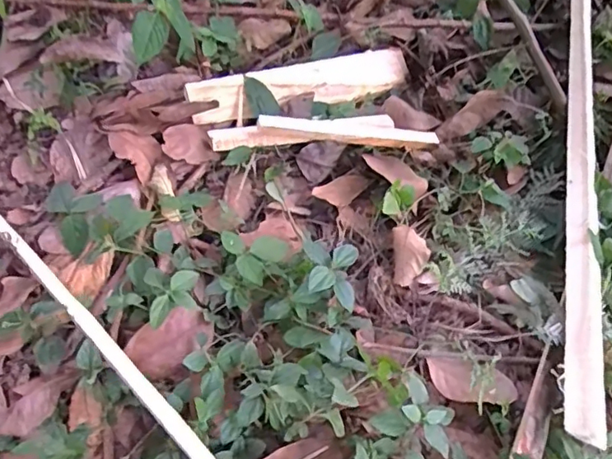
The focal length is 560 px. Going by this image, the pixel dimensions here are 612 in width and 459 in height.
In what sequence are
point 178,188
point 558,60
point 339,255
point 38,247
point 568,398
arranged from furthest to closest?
point 558,60, point 178,188, point 38,247, point 339,255, point 568,398

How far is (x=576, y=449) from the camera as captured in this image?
0.526 m

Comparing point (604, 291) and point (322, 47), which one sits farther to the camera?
point (322, 47)

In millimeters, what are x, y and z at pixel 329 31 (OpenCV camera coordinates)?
(37, -308, 882)

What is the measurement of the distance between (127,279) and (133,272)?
1.3 cm

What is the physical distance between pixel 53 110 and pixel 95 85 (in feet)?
0.219

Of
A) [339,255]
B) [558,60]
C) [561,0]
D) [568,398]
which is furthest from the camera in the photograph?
[561,0]

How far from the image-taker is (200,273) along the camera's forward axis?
26.24 inches

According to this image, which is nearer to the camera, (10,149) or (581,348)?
(581,348)

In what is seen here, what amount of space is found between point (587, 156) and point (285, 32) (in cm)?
47.1

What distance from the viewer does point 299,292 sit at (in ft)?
1.972

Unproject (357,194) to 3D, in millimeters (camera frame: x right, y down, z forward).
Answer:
(67, -45, 743)

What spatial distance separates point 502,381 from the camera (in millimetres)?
593

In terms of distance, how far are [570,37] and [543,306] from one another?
45.3 cm

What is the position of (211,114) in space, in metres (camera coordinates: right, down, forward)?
(-0.129, -0.156, 0.772)

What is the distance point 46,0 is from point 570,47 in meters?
0.786

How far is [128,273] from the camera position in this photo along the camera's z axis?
2.185ft

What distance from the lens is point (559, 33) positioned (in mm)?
875

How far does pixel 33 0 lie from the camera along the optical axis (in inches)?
34.08

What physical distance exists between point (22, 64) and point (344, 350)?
0.627 m

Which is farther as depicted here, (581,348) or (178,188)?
(178,188)

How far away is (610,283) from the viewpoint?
627mm

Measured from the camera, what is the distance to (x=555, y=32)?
34.55 inches
